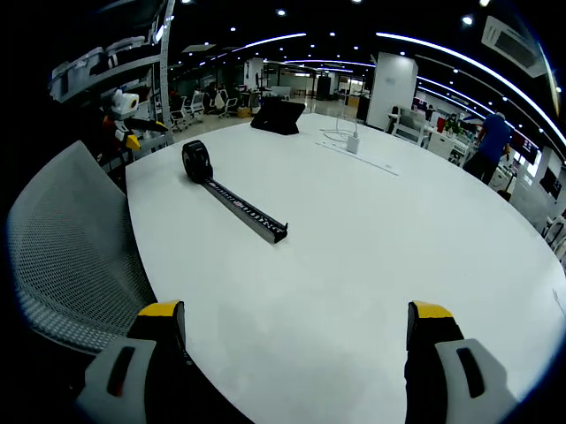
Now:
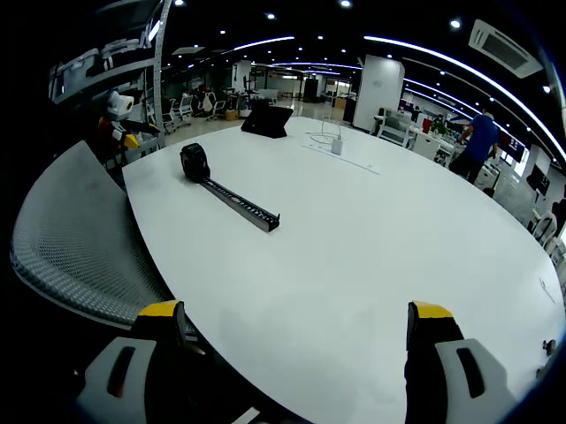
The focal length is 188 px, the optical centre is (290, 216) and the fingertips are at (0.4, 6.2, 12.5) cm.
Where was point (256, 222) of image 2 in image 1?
[261, 231]
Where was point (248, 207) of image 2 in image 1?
[252, 213]
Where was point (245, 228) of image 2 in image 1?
[248, 238]
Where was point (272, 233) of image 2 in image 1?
[278, 245]
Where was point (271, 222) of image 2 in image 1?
[278, 232]
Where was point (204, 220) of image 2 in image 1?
[203, 226]
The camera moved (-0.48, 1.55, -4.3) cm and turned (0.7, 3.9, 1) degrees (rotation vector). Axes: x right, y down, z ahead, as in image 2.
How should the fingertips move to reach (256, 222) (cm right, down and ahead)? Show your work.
Same point in image 1: (261, 231)
Lens distortion: small
Corrected for the turn = (261, 231) rotated by (-0.7, -3.9, -1) degrees = (248, 234)
Disparity in y = 234 - 222 = 12 px
Pixels from centre = 234 - 216 = 18 px
Depth = (focal length · move down - pixels from centre · move ahead) / disparity = (188 · 1.55 - 18 · (-4.3)) / 12 = (291.4 - (-77.4)) / 12 = 368.8 / 12 = 30.7 cm
Right of the camera = (x - centre x) · depth / focal length = (256 - 290) · 30.7 / 188 = -5.6 cm
Down from the camera = (y - centre y) · depth / focal length = (222 - 216) · 30.7 / 188 = 1.0 cm
Offset = (right, down, depth) - fingertips = (-5.6, 1.0, 30.7) - (0.4, 6.2, 12.5) = (-6.0, -5.2, 18.2) cm
Between the fingers? no
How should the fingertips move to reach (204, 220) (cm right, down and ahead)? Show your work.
Same point in image 1: (203, 226)
Lens distortion: small
Corrected for the turn = (203, 226) rotated by (-0.7, -3.9, -1) degrees = (187, 230)
Disparity in x = 187 - 204 = -17 px
Pixels from centre = 187 - 290 = -103 px
Depth = (focal length · move right - pixels from centre · move ahead) / disparity = (188 · (-0.48) - (-103) · (-4.3)) / (-17) = (-90.24 - 442.9) / (-17) = -533.14 / (-17) = 31.4 cm
Right of the camera ≈ -15.5 cm
Down from the camera ≈ 0.6 cm
Offset = (right, down, depth) - fingertips = (-15.5, 0.6, 31.4) - (0.4, 6.2, 12.5) = (-15.9, -5.6, 18.9) cm
Between the fingers? no
